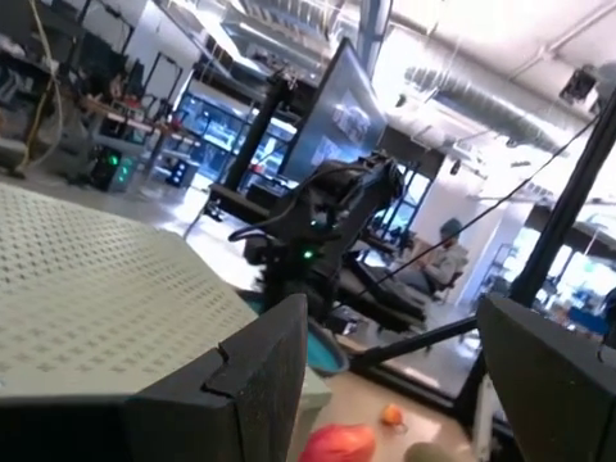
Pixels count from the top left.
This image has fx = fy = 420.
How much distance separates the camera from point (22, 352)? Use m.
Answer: Its depth is about 0.204 m.
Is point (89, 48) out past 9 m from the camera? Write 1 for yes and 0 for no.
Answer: 0
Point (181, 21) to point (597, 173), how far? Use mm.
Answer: Roughly 5929 mm in a straight line.
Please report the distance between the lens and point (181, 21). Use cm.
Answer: 557.1 cm from the camera.
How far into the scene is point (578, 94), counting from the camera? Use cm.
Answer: Its depth is about 371.3 cm.
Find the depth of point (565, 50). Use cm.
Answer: It's roughly 358.1 cm from the lens.
